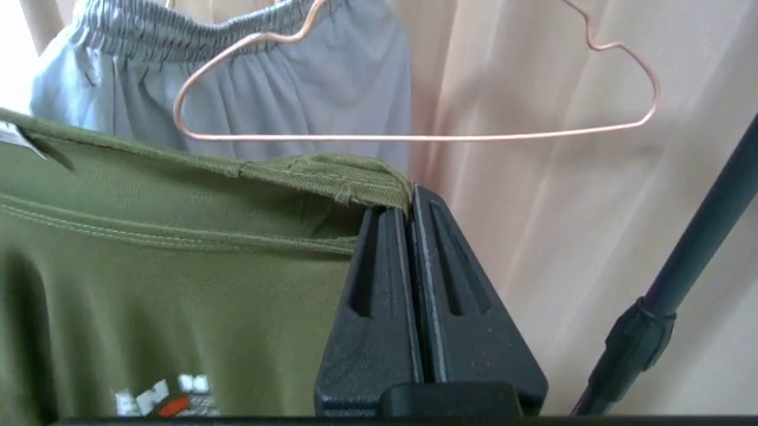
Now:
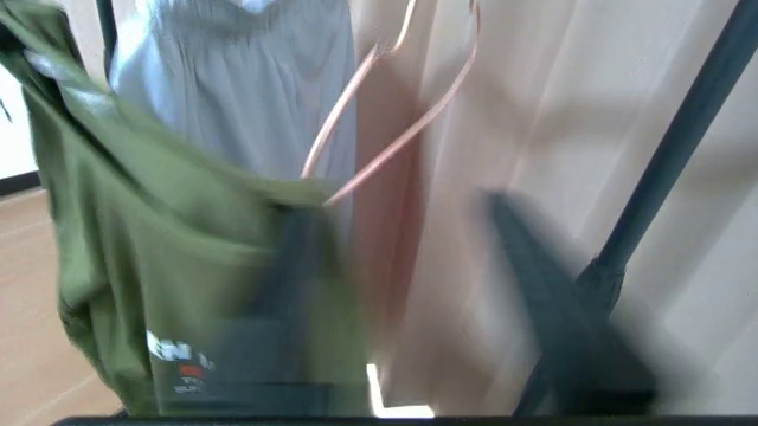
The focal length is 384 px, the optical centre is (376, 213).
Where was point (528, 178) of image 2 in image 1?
[555, 201]
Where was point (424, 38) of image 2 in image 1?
[440, 60]
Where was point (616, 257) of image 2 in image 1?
[666, 302]
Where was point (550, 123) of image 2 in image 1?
[577, 144]
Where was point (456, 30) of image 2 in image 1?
[474, 51]
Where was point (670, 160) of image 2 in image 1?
[730, 198]
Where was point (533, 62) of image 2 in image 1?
[557, 81]
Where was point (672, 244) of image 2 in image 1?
[718, 270]
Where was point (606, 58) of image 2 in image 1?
[637, 75]
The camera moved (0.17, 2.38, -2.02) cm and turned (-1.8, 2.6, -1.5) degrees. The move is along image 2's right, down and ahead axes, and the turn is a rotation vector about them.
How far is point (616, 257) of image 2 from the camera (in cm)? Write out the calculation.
Same point in image 1: (666, 302)
Lens distortion: small
Corrected for the turn = (666, 302) rotated by (1.8, -2.6, 1.5) degrees = (636, 294)
Disparity in y = 294 - 257 = 37 px
Pixels from centre = 294 - 213 = 81 px
Depth = (focal length * move down - pixels from centre * move ahead) / disparity = (384 * 2.38 - 81 * (-2.02)) / 37 = (913.92 - (-163.62)) / 37 = 1077.54 / 37 = 29.1 cm
